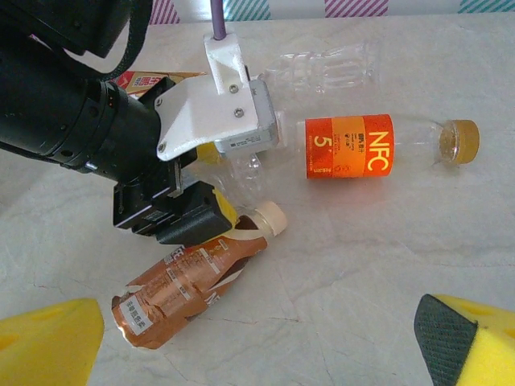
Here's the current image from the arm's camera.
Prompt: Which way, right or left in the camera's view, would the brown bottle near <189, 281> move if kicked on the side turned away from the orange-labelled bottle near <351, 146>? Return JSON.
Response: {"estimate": "right"}

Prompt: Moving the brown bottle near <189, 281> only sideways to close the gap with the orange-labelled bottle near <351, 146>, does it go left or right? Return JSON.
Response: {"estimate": "right"}

